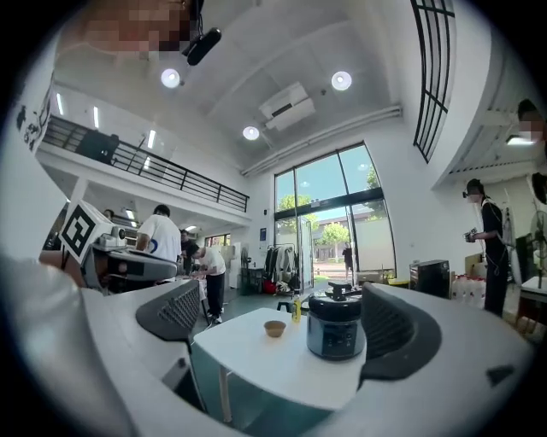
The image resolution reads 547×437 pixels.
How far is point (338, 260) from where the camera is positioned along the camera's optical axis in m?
3.981

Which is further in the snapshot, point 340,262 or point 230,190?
point 230,190

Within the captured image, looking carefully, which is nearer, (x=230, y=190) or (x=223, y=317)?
(x=223, y=317)

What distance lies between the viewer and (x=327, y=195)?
4429mm

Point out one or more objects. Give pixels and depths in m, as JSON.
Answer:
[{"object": "cooker", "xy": [334, 329], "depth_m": 0.365}]

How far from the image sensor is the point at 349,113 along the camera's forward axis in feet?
11.646

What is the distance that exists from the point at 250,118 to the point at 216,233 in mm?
6542

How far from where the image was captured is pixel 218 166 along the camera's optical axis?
5370 mm

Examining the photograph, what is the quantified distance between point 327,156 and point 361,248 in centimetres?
371.5

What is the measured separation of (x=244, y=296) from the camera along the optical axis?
3.946m

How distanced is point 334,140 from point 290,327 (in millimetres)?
5539

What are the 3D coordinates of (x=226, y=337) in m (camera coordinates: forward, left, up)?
(0.555, 0.280, -0.652)

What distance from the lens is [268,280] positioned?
4.554 metres

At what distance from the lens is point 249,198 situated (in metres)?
6.406

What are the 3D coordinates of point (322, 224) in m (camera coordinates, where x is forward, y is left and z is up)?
(4.575, -1.705, -0.093)

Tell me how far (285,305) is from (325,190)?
4115 millimetres

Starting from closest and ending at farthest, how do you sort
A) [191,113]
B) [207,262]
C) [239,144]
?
[207,262] → [191,113] → [239,144]

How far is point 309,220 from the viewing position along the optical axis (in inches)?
195.42
